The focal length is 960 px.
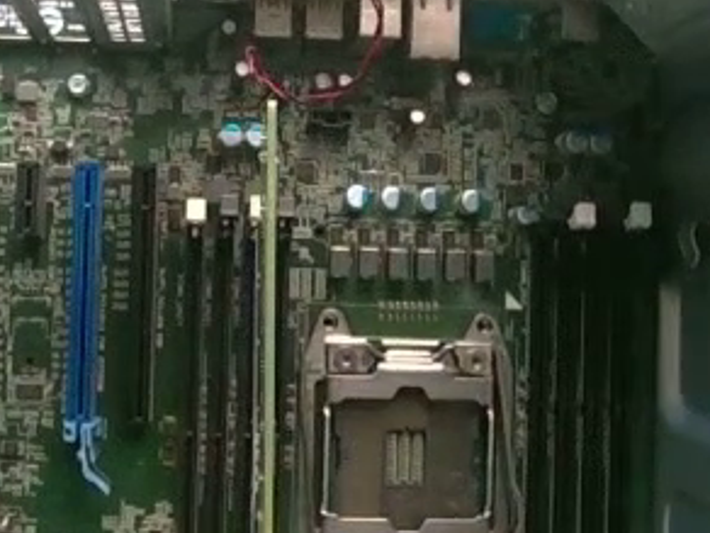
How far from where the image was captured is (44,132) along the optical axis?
1.096ft

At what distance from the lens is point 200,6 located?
1.089 ft

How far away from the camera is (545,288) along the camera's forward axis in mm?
361

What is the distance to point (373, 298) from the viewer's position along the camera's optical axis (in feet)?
1.153

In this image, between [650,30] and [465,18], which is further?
[465,18]

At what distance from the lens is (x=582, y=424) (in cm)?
36.1

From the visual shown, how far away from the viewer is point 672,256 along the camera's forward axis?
36.1 centimetres

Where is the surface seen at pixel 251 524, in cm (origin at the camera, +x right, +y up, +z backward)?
(-3.7, -9.1, -33.9)

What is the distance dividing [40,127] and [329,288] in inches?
4.71

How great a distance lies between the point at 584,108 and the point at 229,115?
131mm

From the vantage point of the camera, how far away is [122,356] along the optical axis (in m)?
0.336

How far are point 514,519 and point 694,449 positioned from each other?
0.066m

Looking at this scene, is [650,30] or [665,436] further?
[665,436]

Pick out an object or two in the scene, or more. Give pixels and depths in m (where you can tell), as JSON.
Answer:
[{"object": "CPU socket", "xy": [404, 461], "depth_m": 0.350}, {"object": "ram", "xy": [268, 334]}]

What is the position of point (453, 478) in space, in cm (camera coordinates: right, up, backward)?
(3.4, -7.6, -35.3)

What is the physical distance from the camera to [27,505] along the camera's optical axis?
330mm

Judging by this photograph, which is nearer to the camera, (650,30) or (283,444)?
(650,30)

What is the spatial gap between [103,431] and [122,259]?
62 mm
